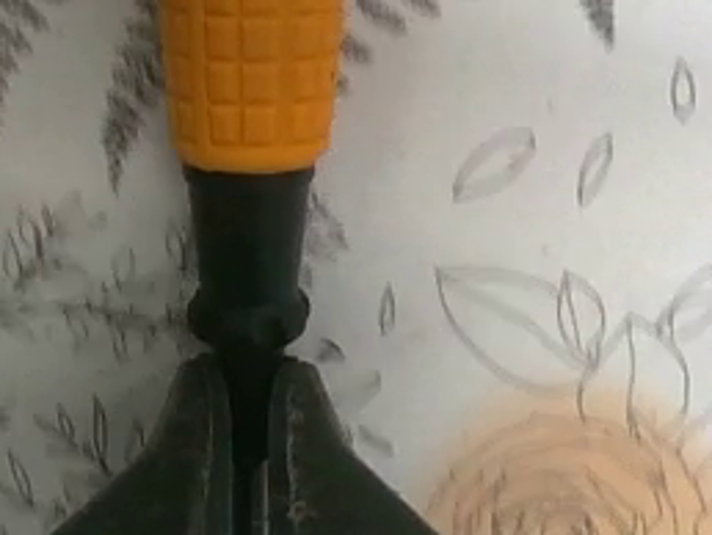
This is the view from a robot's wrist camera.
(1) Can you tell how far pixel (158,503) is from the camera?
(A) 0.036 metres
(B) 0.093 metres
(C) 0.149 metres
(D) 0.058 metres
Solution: (B)
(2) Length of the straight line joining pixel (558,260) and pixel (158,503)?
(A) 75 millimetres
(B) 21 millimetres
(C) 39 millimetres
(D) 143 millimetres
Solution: (A)
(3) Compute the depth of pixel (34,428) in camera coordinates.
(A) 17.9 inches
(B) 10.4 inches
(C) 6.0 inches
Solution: (C)
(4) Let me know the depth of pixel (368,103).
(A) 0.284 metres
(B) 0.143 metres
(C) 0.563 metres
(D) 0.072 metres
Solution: (B)
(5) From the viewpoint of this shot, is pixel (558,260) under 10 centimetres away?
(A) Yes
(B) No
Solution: (B)
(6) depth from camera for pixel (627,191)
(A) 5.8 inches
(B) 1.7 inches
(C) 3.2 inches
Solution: (A)
